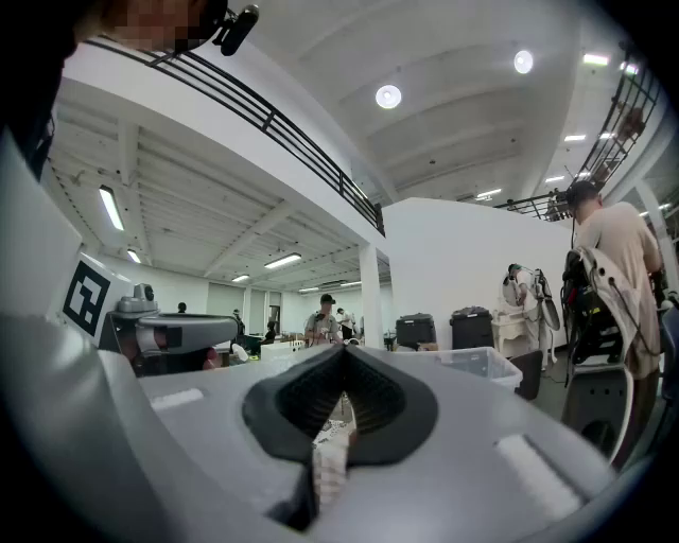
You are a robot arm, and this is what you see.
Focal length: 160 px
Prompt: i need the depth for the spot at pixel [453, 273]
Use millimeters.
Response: Around 2626 millimeters.

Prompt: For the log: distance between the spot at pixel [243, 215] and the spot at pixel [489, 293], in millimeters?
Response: It's about 4173 millimeters.

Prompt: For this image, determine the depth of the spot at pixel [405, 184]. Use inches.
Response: Its depth is about 238.3 inches.

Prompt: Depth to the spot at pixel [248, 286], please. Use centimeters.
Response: 481.7 centimeters, roughly.

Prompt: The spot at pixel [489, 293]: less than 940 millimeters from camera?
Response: No.

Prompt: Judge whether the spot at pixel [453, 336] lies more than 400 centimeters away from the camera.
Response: No.

